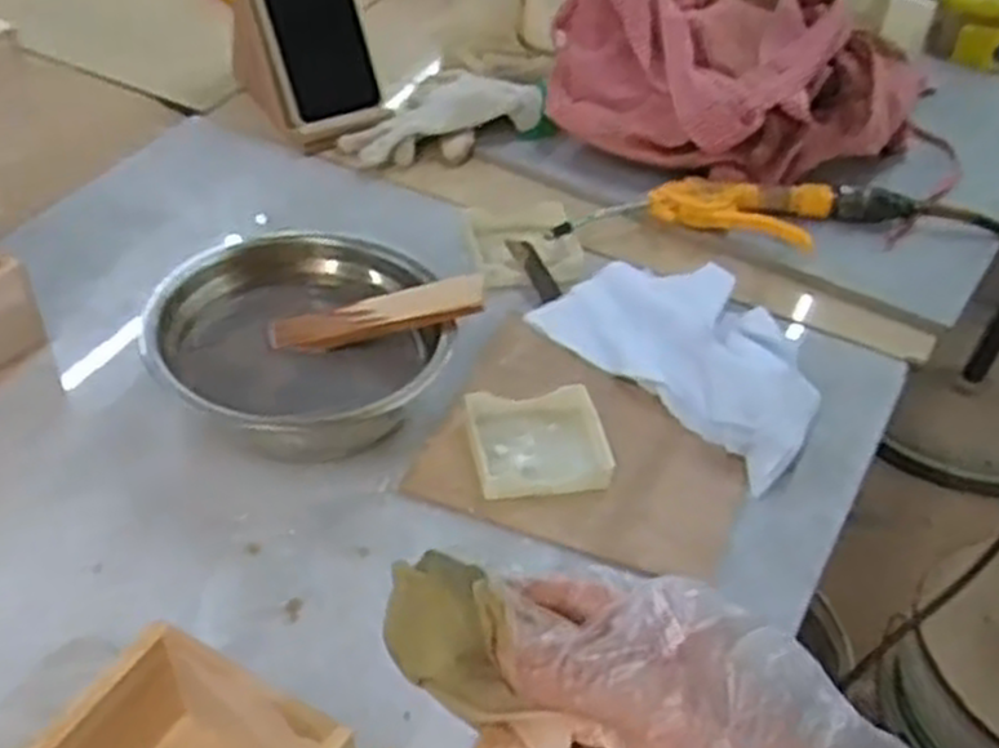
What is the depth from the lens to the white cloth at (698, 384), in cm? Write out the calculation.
Edge pixels: (571, 288), (795, 460)
Real size across the line of sight: about 17.8 cm
Size in the image = sqrt((795 - 571)^2 + (460 - 288)^2) = 282 px
Focal length: about 1030 px
Depth = focal length * real size / size in the image = 1030 * 17.8 / 282 = 65.0 cm
